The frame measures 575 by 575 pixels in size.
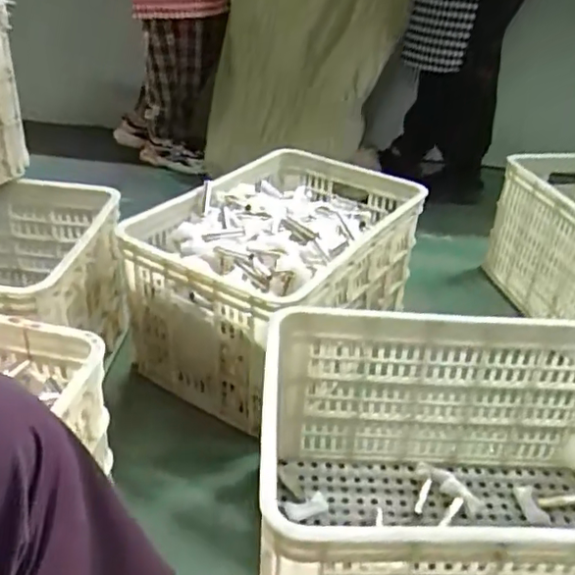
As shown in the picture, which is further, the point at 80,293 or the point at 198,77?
the point at 198,77

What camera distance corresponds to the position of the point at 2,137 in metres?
1.029

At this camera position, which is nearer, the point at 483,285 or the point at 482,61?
the point at 483,285

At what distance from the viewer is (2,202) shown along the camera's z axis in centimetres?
108.7

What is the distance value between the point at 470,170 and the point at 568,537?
4.901ft

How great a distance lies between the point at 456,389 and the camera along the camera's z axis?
33.74 inches

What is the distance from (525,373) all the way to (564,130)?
120.7 cm

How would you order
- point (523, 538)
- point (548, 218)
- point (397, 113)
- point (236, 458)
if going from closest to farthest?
point (523, 538) < point (236, 458) < point (548, 218) < point (397, 113)

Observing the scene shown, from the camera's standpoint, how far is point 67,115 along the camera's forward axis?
2.196m

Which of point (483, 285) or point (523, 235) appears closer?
point (523, 235)

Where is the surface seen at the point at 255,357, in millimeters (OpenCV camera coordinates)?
(-49, 107, 918)

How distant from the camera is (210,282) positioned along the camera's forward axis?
0.879 metres

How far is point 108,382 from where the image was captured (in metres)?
1.088

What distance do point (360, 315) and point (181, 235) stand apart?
1.291 feet

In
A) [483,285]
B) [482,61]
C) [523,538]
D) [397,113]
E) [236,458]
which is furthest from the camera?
[397,113]

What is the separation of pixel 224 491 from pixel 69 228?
1.831ft

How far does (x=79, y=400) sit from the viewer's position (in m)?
0.673

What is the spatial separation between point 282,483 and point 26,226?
2.169 ft

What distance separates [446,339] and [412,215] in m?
0.370

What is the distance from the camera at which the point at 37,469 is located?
359 millimetres

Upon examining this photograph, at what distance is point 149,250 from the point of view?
0.919 meters

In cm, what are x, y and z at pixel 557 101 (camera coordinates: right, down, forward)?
(76.7, -52.7, 170.8)

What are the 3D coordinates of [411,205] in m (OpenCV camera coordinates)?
(0.224, -0.148, 1.087)
